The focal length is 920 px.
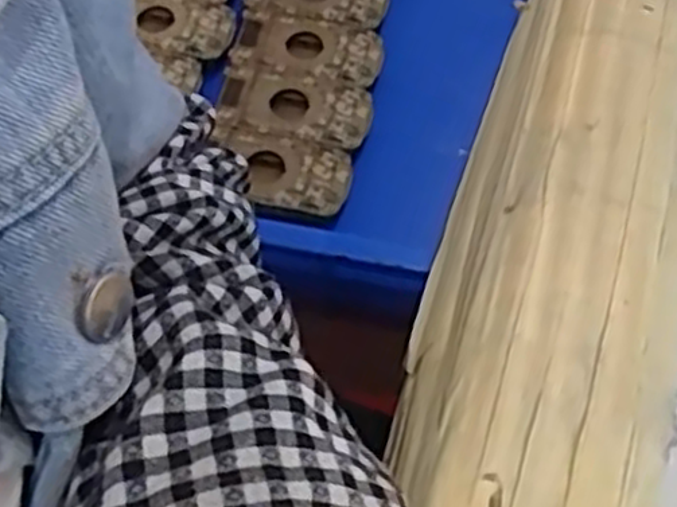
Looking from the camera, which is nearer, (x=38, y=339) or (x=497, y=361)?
(x=38, y=339)

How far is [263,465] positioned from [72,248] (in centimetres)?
6.4

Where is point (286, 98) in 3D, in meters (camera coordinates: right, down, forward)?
(-0.033, -0.102, 0.600)

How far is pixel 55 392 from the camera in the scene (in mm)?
217

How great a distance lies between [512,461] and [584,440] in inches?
0.84

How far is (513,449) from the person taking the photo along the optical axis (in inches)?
10.09

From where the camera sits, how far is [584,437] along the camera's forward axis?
10.10 inches

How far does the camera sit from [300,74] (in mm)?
604

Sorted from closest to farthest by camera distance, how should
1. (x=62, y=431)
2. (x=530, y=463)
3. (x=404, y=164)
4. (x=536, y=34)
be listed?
1. (x=62, y=431)
2. (x=530, y=463)
3. (x=536, y=34)
4. (x=404, y=164)

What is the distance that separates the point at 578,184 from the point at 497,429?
0.09 m

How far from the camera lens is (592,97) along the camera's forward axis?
311 millimetres

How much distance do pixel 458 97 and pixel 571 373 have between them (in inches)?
15.06

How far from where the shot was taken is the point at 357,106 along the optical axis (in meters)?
0.60

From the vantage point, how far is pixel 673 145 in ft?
1.00

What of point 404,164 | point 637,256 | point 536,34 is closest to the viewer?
point 637,256

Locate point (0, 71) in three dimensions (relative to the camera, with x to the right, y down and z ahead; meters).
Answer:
(-0.067, -0.037, 0.190)

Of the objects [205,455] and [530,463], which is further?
[530,463]

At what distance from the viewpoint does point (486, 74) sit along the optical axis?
629mm

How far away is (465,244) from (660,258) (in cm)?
6.2

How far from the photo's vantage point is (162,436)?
0.22 metres

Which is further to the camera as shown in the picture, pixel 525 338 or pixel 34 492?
pixel 525 338

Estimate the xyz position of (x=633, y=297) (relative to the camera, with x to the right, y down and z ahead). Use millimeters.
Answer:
(90, 13, 276)

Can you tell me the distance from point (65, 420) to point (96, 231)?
0.04m
